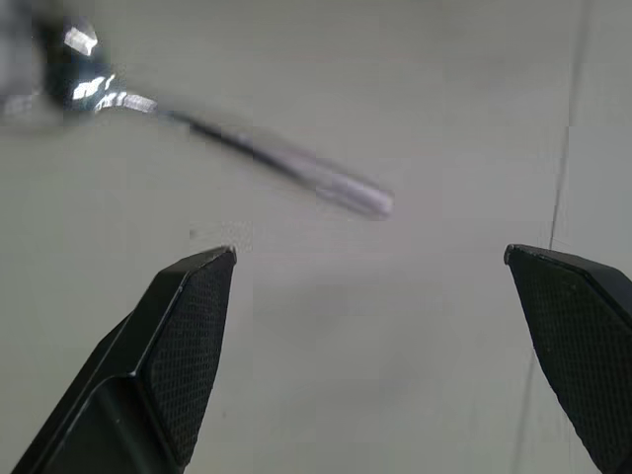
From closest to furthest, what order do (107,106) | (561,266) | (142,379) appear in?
(142,379) → (561,266) → (107,106)

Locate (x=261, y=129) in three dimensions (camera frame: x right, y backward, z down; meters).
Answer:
(-0.021, -0.161, -0.044)

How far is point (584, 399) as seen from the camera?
0.234ft

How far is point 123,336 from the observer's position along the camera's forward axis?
0.062 m

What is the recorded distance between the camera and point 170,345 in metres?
0.065

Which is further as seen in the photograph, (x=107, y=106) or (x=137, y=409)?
(x=107, y=106)

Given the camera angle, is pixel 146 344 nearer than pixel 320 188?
Yes

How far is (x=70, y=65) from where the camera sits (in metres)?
0.133

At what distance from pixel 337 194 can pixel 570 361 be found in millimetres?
115

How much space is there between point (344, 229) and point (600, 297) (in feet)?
0.375

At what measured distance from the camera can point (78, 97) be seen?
0.441 feet

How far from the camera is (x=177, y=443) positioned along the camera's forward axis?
65mm

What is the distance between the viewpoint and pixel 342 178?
176mm

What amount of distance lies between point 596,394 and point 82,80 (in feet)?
0.549

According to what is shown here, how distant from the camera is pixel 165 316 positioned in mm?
65

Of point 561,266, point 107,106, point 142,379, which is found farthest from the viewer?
point 107,106

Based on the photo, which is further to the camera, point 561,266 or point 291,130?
point 291,130

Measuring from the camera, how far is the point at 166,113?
14.6cm

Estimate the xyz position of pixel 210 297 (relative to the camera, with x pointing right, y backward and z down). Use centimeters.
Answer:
(-2.2, -8.4, 1.3)

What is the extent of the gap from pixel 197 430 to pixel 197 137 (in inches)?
4.36

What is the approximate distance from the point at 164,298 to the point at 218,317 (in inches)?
0.87

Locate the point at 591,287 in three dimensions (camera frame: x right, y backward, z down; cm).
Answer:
(5.1, -7.0, 0.9)

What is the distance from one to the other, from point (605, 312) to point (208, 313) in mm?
73
